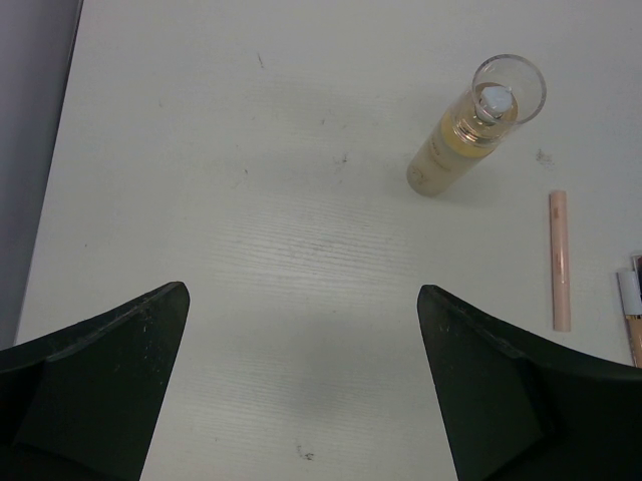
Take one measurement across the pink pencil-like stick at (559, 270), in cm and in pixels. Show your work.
True span ≈ 13.0 cm
Edge pixels: (557, 190), (562, 331)
Apparent span = √((562 − 557)² + (331 − 190)²) = 141 px
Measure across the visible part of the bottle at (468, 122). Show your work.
True span ≈ 3.8 cm
Edge pixels: (452, 105), (494, 148)
Apparent span = √((494 − 452)² + (148 − 105)²) = 60 px
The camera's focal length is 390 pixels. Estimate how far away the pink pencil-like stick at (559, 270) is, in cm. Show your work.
Distance = focal length × true span ÷ apparent span = 390 × 13.0 ÷ 141 = 36.0 cm
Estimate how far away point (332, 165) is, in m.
0.38
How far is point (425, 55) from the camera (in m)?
0.39
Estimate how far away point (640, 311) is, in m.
0.35
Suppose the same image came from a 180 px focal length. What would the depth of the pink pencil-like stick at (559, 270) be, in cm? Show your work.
Distance = focal length × true span ÷ apparent span = 180 × 13.0 ÷ 141 = 16.6 cm
